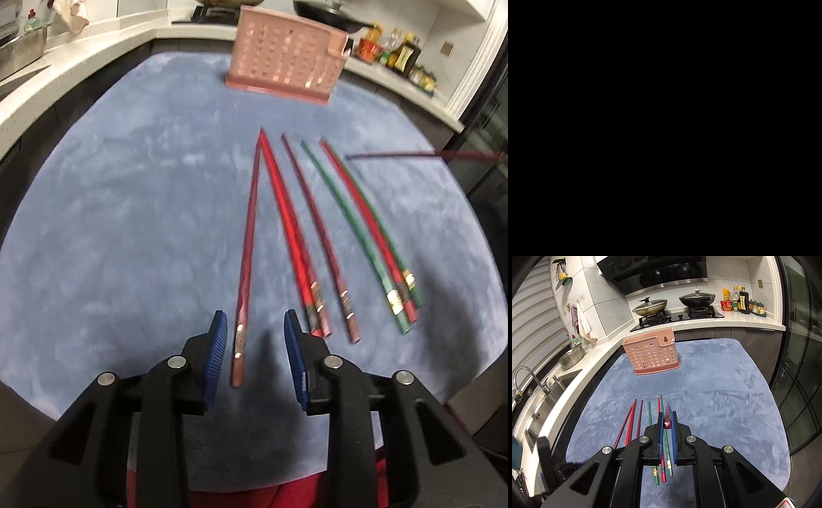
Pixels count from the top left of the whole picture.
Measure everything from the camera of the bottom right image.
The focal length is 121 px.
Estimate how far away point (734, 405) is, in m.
0.281
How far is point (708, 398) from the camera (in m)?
0.321
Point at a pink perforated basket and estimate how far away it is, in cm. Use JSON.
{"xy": [652, 355], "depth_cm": 41.2}
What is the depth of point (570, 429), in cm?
37.1
